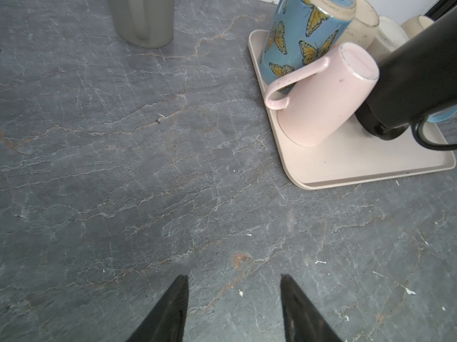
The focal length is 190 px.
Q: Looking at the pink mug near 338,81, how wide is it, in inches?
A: About 3.1 inches, judging by the image.
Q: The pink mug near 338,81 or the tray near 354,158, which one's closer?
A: The pink mug is closest.
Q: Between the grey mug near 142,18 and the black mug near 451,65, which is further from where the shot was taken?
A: the grey mug
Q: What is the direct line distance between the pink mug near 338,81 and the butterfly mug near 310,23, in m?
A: Best guess: 0.074 metres.
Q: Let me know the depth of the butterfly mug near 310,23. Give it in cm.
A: The depth is 21.7 centimetres.
